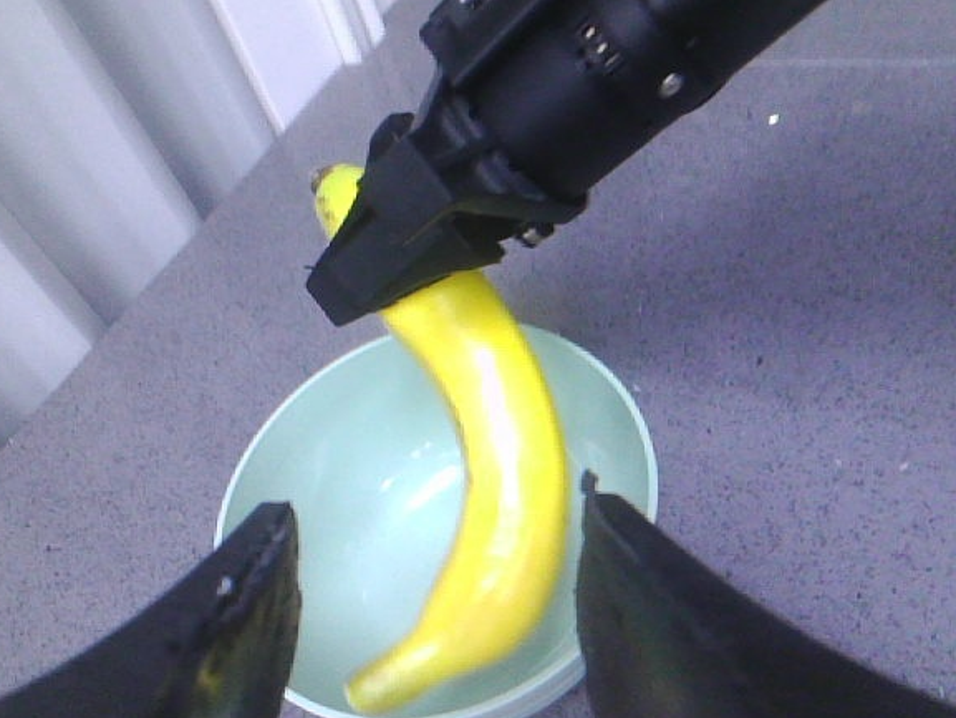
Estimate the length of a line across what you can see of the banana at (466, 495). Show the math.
Real size: about 15.2 cm
Endpoints: (450, 678), (487, 280)
Size in the image = sqrt((487 - 450)^2 + (678 - 280)^2) = 400 px
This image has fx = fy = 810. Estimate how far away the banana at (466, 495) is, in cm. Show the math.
Depth = focal length * real size / size in the image = 810 * 15.2 / 400 = 30.8 cm
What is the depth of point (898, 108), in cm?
54.8
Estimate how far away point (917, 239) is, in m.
0.476
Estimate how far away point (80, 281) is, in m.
0.654
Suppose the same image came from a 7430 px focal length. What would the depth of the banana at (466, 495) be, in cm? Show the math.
Depth = focal length * real size / size in the image = 7430 * 15.2 / 400 = 282.3 cm
